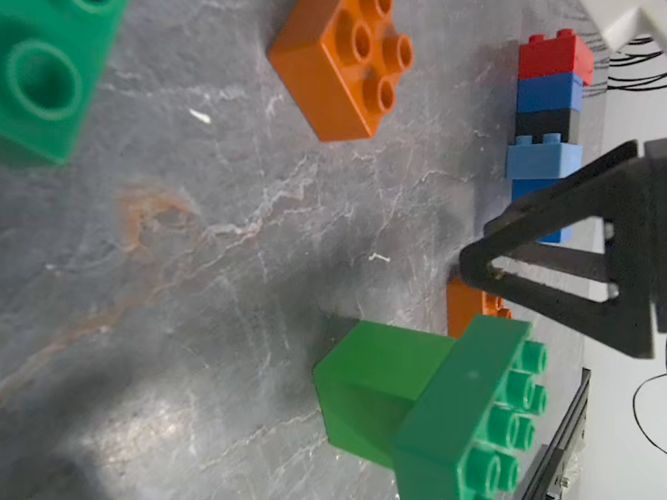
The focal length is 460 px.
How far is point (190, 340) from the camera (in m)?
0.113
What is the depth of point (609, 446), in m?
0.687
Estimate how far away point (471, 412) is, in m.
0.121
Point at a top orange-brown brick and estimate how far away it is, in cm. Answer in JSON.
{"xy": [338, 55], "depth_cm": 11.8}
